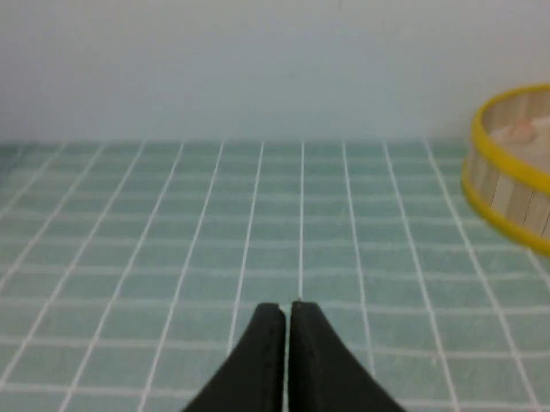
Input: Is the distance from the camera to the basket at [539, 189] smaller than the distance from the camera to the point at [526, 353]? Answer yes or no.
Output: no
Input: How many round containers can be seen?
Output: One
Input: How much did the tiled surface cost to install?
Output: Can't tell from the photo
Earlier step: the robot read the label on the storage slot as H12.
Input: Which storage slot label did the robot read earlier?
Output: The robot read the storage slot label as H12.
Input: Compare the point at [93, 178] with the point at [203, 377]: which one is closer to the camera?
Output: the point at [203, 377]
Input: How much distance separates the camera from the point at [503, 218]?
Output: roughly 45.2 centimetres
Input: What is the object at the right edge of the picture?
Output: A round basket with yellow rims
